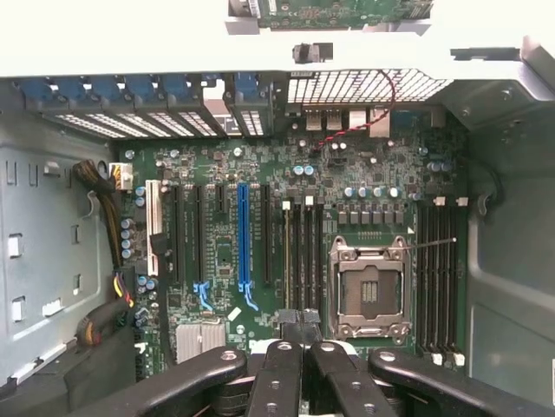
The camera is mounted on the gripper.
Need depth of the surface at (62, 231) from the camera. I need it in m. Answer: 0.24m
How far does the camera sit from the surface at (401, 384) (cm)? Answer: 9cm
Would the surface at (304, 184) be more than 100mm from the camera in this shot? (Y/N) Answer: Y
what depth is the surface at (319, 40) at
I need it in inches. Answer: 6in
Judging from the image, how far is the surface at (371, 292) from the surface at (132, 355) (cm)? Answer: 22cm
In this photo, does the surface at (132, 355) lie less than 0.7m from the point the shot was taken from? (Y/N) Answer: Y
